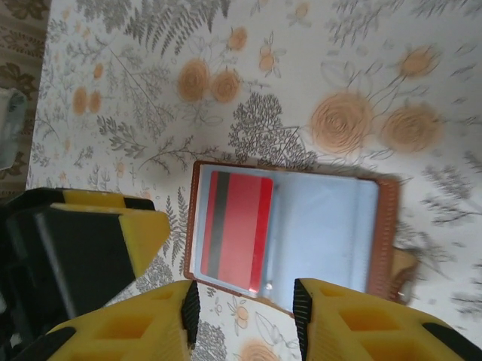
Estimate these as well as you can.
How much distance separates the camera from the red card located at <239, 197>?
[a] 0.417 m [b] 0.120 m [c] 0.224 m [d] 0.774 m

[c] 0.224 m

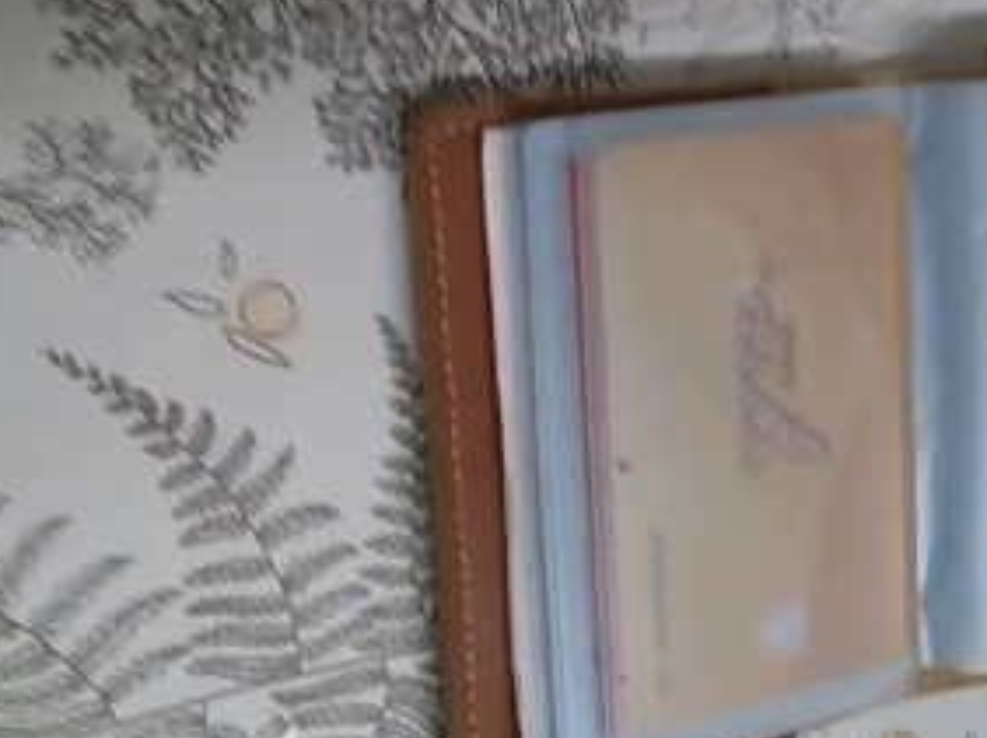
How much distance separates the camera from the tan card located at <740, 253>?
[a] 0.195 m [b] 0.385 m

[a] 0.195 m

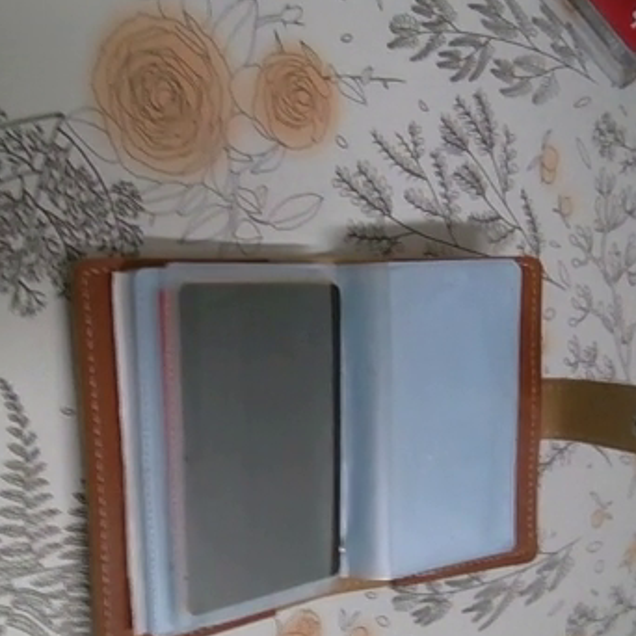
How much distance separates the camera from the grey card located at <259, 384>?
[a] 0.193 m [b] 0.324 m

[a] 0.193 m

